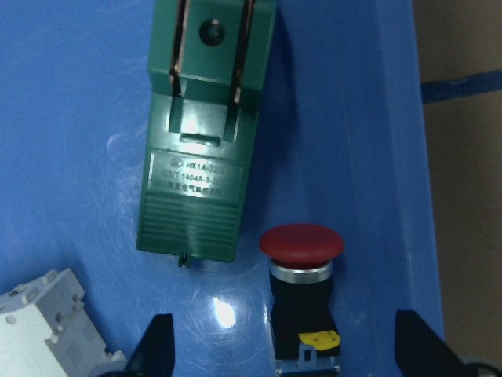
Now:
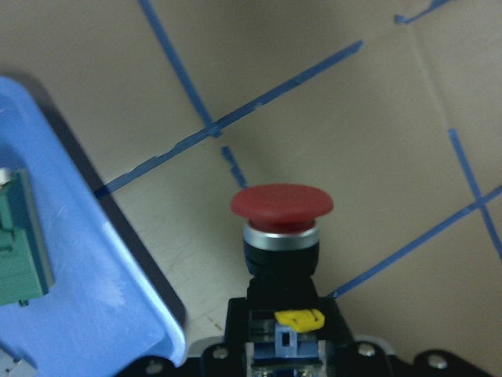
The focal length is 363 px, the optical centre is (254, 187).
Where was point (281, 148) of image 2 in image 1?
out of view
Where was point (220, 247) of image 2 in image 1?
out of view
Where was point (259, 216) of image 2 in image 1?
moved
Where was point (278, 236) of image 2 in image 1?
moved
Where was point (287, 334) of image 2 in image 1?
moved
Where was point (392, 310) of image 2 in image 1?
out of view
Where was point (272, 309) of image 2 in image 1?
moved
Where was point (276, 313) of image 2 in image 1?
moved
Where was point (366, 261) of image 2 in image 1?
out of view
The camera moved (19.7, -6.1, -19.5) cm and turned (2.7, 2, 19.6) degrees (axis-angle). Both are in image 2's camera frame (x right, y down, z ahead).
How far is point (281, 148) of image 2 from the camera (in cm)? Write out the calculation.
In image 1: out of view, so can't triangulate
Depth ~ 39.5 cm
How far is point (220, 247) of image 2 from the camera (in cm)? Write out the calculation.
In image 1: out of view, so can't triangulate
Depth ~ 39.7 cm
